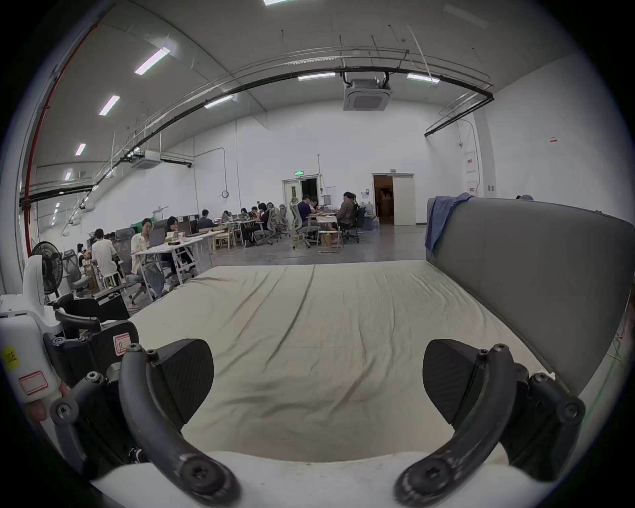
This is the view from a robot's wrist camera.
lens-to-pixel (157,189) distance ... 7.78 meters
nearer to lens (pixel (349,177) / pixel (351,252)) ... pixel (351,252)
distance camera to pixel (279,194) ... 7.33 meters
pixel (255,125) distance to camera ... 6.58 meters
pixel (326,144) depth ... 6.60 meters
camera depth of pixel (250,175) ... 7.22 meters
